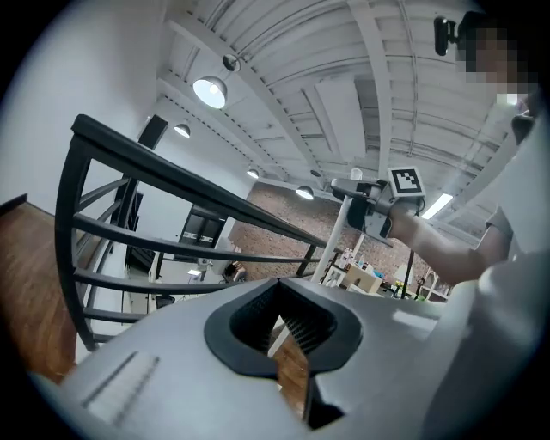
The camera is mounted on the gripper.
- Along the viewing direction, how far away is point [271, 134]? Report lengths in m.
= 3.24
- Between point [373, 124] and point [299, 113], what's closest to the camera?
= point [373, 124]
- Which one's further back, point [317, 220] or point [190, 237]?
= point [190, 237]
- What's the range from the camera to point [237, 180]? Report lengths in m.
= 5.96
